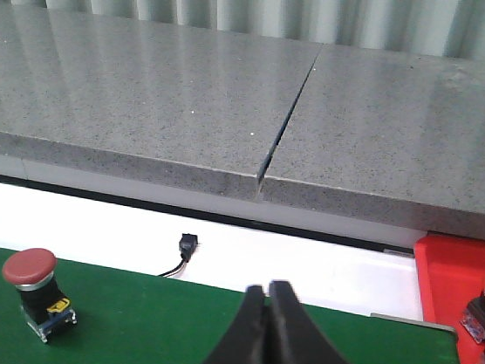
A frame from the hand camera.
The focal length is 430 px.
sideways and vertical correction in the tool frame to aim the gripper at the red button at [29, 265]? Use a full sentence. Aligning the claw with the red button at [29, 265] in the end effector's frame takes 18.4 cm left and 9.3 cm down.
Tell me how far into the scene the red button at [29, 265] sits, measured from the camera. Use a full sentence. In camera coordinates, the red button at [29, 265] has a depth of 33.1 cm.
